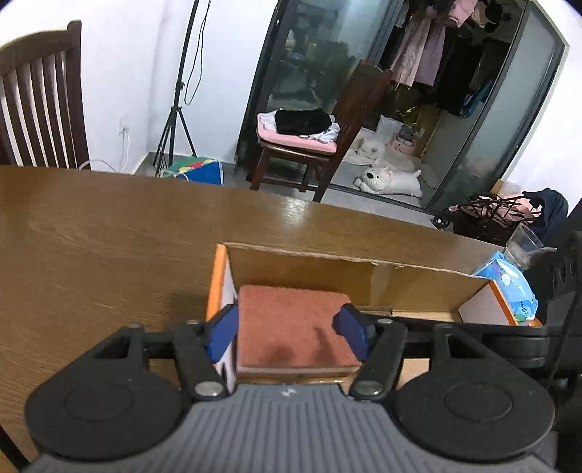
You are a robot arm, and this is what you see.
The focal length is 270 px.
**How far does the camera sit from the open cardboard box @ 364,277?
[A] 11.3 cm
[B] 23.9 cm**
[B]

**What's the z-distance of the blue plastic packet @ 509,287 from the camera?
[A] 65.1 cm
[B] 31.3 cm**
[B]

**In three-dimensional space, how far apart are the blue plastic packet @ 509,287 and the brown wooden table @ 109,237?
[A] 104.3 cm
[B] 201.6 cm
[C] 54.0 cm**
[C]

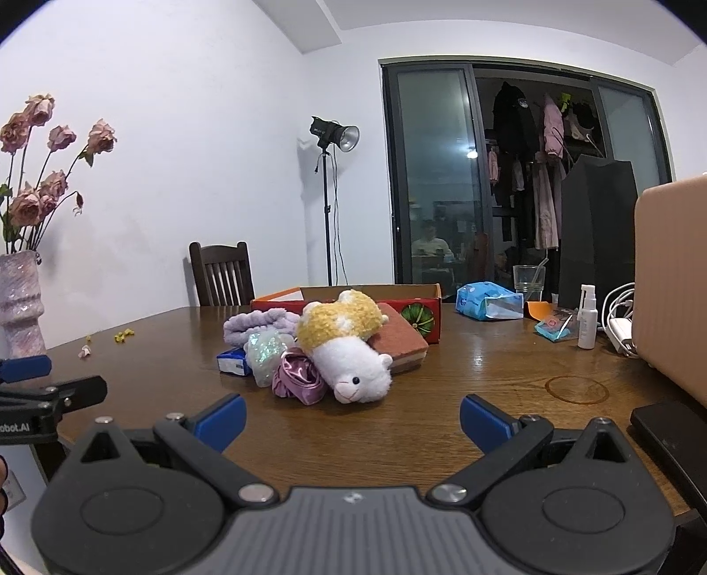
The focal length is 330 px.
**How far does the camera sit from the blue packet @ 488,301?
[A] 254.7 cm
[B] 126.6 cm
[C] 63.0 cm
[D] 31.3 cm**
[C]

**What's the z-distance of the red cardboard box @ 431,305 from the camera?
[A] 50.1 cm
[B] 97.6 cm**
[A]

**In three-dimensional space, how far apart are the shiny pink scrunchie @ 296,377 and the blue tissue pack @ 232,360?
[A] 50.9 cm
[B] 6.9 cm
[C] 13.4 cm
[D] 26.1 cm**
[C]

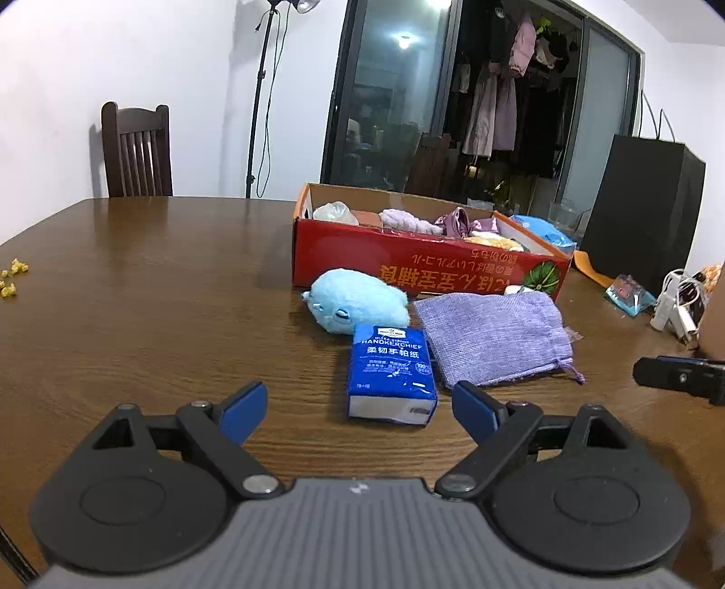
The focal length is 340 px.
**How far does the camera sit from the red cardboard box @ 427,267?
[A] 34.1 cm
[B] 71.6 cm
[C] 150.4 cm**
[A]

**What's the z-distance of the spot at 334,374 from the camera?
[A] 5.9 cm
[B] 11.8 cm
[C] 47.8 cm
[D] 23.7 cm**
[D]

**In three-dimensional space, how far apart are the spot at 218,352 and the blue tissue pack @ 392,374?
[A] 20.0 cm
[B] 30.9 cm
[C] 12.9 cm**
[C]

